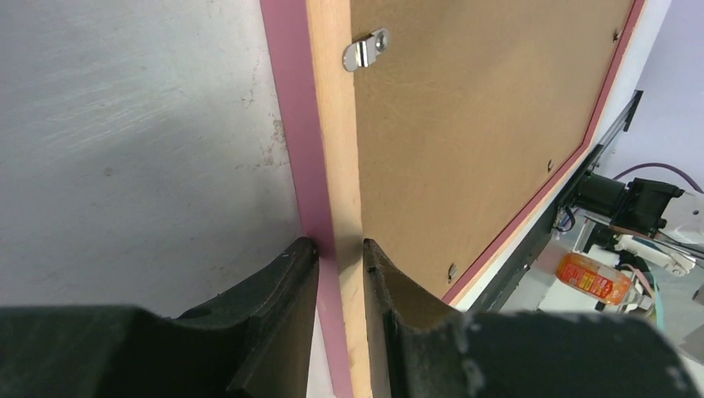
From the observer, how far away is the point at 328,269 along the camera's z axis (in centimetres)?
15.3

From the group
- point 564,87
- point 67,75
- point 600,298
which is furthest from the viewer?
point 600,298

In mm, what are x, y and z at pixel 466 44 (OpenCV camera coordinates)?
(57, -78, 174)

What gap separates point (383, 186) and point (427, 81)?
51mm

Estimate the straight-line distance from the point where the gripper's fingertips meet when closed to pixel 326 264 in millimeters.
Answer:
10

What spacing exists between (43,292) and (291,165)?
0.078 meters

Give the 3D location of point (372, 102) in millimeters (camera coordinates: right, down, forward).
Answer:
(9, -39, 138)

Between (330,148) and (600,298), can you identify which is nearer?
(330,148)

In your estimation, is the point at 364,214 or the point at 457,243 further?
the point at 457,243

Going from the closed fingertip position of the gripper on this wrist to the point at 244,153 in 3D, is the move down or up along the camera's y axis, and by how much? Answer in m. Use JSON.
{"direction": "up", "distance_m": 0.033}

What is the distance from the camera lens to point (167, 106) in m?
0.091

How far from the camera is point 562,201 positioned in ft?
1.846

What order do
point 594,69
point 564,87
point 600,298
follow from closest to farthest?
point 564,87 < point 594,69 < point 600,298

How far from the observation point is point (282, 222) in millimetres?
139

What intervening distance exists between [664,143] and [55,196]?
990 mm

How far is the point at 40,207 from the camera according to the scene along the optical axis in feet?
0.264

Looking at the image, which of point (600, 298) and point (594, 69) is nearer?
point (594, 69)

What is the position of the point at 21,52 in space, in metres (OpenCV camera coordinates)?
(-0.063, -0.029, 0.068)

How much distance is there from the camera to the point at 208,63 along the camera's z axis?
0.310 ft

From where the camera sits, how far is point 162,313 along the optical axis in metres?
0.116

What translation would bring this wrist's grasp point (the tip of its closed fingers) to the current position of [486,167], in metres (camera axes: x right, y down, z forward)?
(0.102, -0.042, 0.105)

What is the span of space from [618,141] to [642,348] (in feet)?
3.190

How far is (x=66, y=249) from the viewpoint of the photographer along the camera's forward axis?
0.088 m

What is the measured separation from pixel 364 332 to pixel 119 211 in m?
0.135

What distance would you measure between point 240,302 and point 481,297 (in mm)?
412

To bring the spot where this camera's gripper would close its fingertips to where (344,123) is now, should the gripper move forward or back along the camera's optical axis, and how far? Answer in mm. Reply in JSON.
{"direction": "back", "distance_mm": 31}

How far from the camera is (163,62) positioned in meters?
0.087
